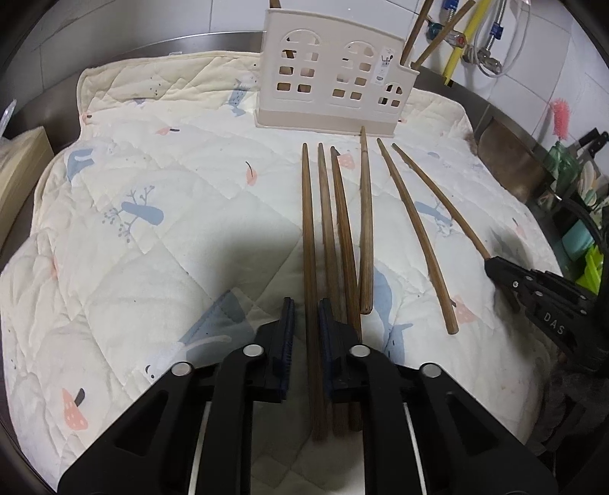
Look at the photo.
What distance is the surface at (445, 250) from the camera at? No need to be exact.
About 0.17 m from the camera.
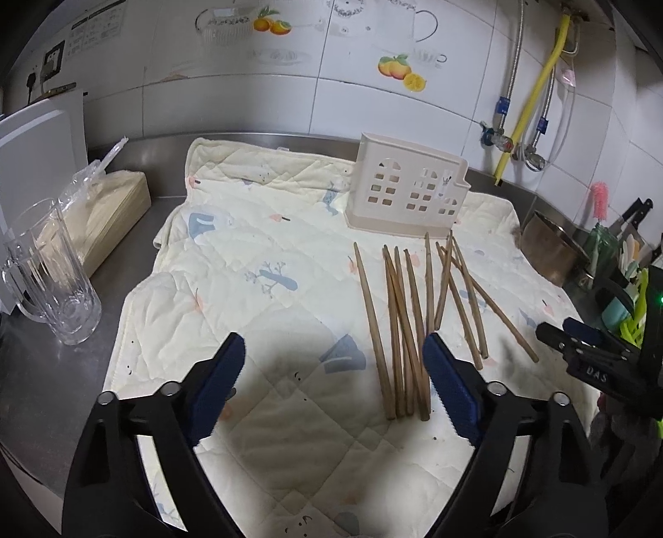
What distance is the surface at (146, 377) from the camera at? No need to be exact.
About 0.16 m from the camera.
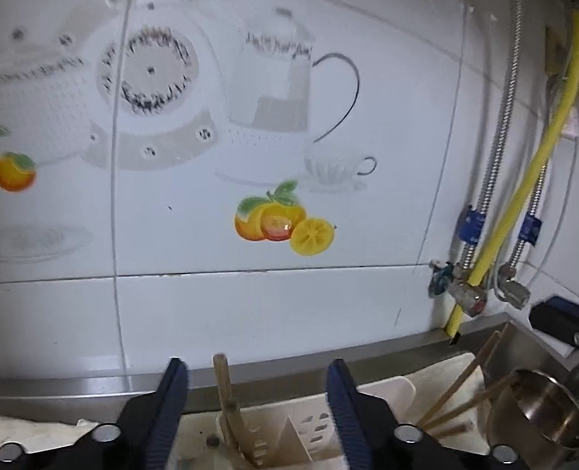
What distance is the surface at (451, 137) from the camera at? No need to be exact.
About 0.35 m from the camera.
